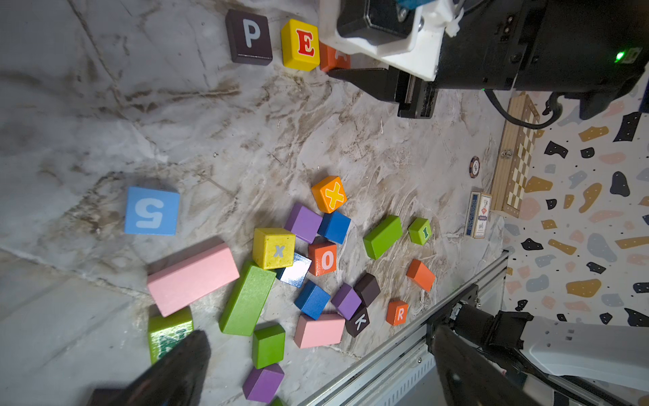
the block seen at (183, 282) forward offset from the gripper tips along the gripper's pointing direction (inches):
2.8
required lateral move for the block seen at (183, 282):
left
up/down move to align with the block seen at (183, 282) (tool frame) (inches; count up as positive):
-1.5
